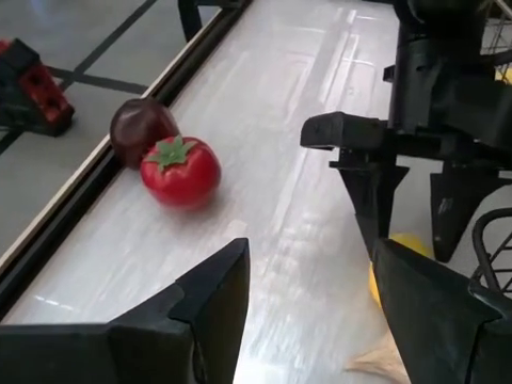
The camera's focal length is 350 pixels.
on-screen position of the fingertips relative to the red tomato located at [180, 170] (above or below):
below
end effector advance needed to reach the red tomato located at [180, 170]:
190 mm
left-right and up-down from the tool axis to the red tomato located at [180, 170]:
96 mm left, 25 mm down
